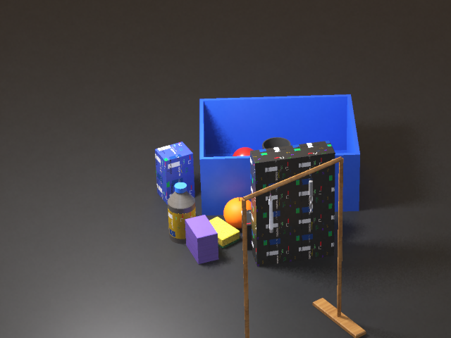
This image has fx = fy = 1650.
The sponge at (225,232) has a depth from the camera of 4.09 m.
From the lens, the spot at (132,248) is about 4.10 m away.
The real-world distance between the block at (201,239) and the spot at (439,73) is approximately 1.14 m.
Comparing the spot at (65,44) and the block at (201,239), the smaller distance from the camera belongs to the block at (201,239).
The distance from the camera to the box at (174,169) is 4.21 m.
